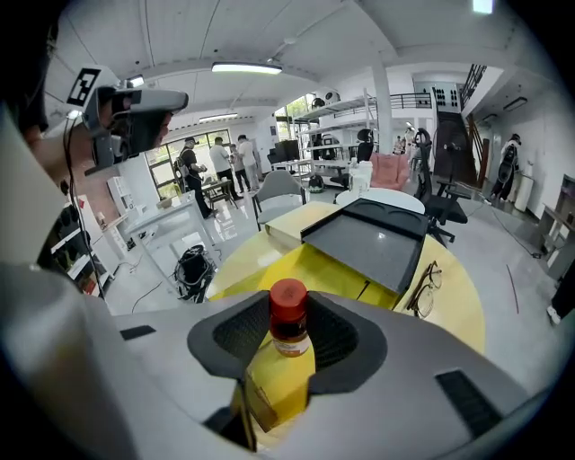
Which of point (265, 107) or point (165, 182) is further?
point (165, 182)

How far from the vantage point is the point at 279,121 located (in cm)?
549.7

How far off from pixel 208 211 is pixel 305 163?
2.56 meters

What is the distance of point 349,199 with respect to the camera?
72.9 cm

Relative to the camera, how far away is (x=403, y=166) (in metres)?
1.66

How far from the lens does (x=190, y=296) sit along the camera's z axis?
1.17 m

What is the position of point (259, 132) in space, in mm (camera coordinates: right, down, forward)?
(-1320, -4302, 5413)

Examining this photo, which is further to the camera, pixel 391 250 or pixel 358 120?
pixel 358 120

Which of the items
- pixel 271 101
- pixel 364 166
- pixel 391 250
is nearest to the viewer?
pixel 391 250

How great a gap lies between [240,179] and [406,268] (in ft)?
16.00

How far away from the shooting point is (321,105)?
2610 mm

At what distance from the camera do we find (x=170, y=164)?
438.8 centimetres

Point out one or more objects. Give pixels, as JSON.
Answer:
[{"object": "small bottle", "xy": [287, 317]}]

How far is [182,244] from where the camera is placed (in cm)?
198.0

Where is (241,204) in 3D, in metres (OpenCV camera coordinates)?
(-1.196, -0.572, 3.338)

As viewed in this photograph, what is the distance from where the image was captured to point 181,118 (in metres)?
2.78

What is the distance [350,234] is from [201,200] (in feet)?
10.45

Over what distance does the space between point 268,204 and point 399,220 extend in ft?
9.51
